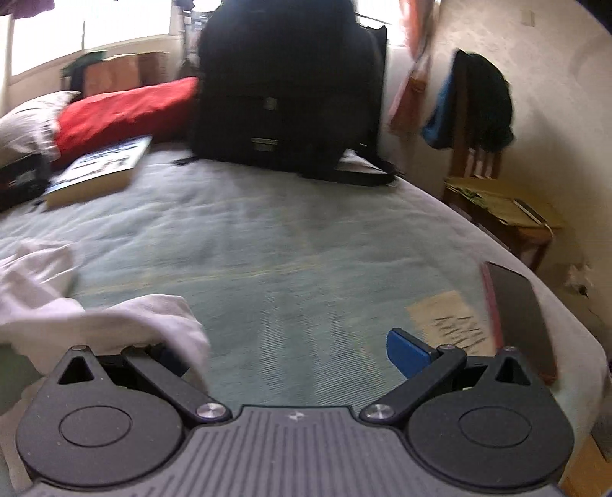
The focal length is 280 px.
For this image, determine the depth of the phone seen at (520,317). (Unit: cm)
It's 21.4 centimetres away.

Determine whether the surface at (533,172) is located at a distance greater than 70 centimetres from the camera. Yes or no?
yes

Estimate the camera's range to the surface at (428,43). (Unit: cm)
I'd estimate 119.4 centimetres.

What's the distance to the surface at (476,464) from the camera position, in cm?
Looks like 3.5 centimetres.

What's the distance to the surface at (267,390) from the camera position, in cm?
Approximately 15.9 centimetres.

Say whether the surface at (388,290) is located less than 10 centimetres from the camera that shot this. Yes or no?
no

